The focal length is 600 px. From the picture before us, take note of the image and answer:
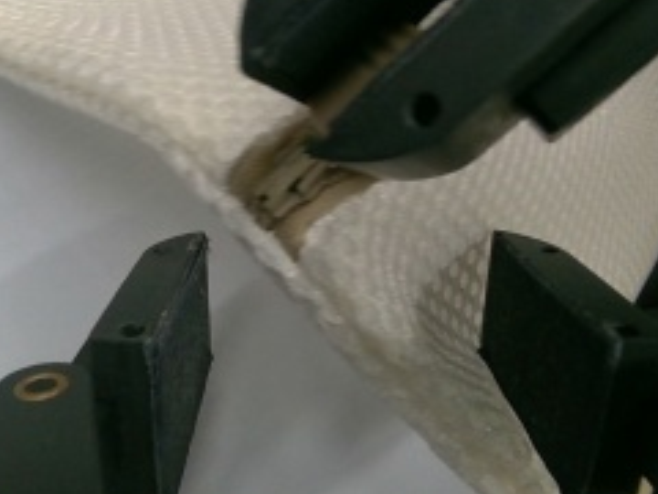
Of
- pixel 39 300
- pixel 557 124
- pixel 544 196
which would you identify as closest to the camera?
pixel 557 124

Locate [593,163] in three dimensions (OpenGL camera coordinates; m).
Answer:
(0.080, 0.025, -0.186)

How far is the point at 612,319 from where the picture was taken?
2.78 inches

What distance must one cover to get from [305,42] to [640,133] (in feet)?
0.59

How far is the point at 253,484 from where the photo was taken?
0.384 feet

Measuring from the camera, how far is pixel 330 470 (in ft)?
0.41

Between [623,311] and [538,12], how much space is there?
1.52 inches

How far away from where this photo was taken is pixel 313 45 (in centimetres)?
6.2

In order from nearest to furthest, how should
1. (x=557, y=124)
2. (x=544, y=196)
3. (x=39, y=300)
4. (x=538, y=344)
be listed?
(x=557, y=124), (x=538, y=344), (x=39, y=300), (x=544, y=196)

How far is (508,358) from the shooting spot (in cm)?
8.9

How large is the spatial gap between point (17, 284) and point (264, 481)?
0.210ft

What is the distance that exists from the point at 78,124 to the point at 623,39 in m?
0.12

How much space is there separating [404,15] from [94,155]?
95 mm

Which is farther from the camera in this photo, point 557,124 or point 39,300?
point 39,300

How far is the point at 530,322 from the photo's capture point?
8.5 centimetres

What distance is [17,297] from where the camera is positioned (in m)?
0.12

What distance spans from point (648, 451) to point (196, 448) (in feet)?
0.26

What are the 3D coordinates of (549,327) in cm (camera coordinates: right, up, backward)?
(2.8, -1.0, -7.9)

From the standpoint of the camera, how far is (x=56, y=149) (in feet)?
0.44

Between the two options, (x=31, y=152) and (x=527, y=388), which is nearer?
(x=527, y=388)

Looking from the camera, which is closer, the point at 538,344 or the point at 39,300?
the point at 538,344

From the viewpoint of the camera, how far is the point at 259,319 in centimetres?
13.4

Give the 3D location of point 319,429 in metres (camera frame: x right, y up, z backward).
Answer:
(-0.002, -0.039, -0.127)
